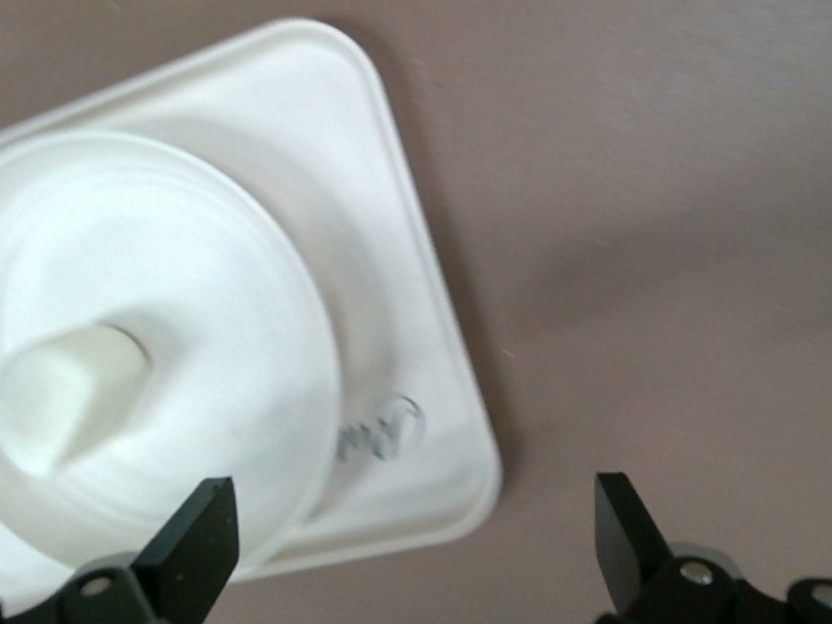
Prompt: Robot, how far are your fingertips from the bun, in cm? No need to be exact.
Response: 17 cm

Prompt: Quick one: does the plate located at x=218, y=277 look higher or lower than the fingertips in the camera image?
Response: higher

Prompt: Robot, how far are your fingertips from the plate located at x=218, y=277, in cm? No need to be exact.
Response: 14 cm

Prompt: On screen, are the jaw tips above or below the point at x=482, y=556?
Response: above

